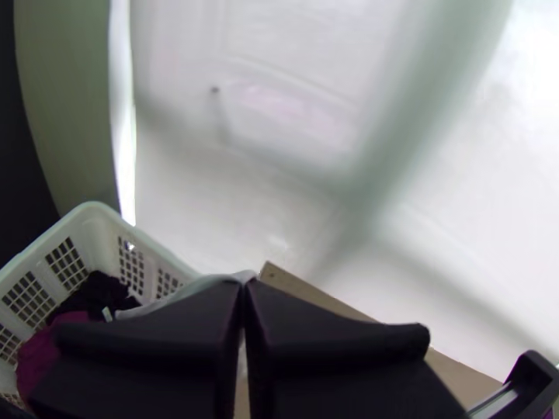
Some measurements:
[request] Depth to the white basket at (x=94, y=214), please. Report lengths in inches. Digits only.
[reply] 19.3
[request] Does the camera see pixel (x=450, y=121) at a greater distance than pixel (x=176, y=198)?
[reply] no
[request] Next, the distance between pixel (x=249, y=151) and the white basket at (x=94, y=214). Report lengths in inches. Digits only.
[reply] 14.7
[request] Pixel (x=175, y=157) to pixel (x=450, y=121), how far? Report lengths in inches. Digits only.
[reply] 20.3
